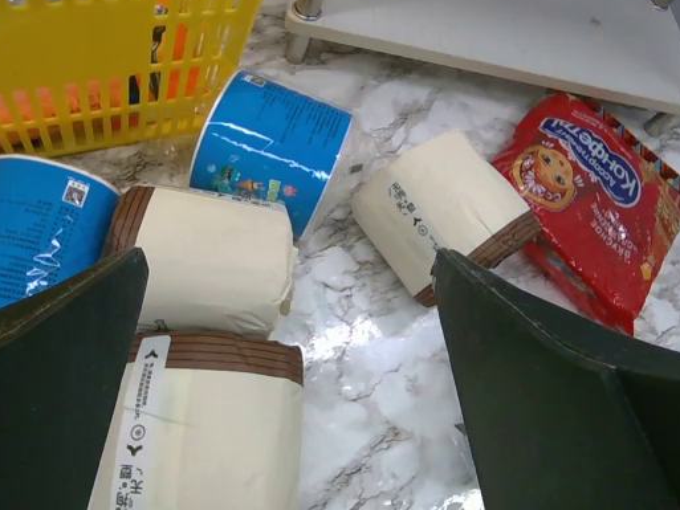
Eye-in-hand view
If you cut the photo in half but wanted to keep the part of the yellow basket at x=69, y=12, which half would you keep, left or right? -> left
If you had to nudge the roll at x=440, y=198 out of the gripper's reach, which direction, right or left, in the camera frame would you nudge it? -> right
